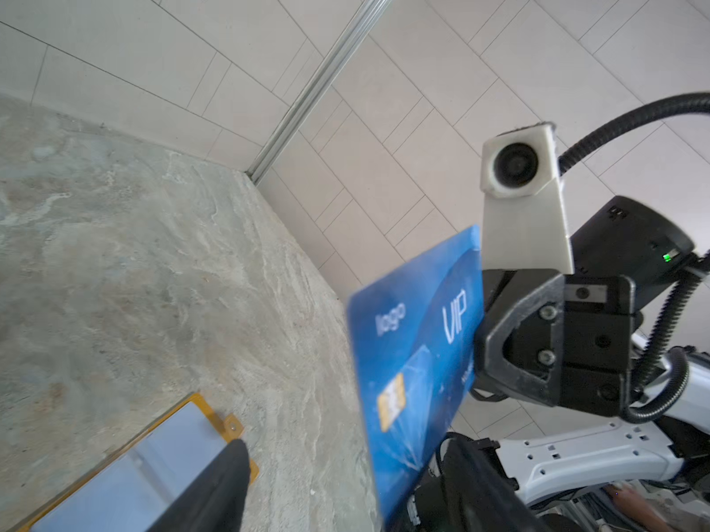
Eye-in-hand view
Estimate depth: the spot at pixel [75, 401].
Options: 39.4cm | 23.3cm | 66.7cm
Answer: 23.3cm
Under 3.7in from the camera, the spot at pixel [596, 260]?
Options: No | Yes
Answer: No
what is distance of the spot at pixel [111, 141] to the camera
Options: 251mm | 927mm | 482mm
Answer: 482mm
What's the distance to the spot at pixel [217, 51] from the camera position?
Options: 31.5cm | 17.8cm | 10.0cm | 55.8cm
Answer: 55.8cm
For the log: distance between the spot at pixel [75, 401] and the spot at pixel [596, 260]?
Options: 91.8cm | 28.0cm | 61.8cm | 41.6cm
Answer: 41.6cm
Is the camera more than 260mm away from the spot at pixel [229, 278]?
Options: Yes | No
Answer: Yes
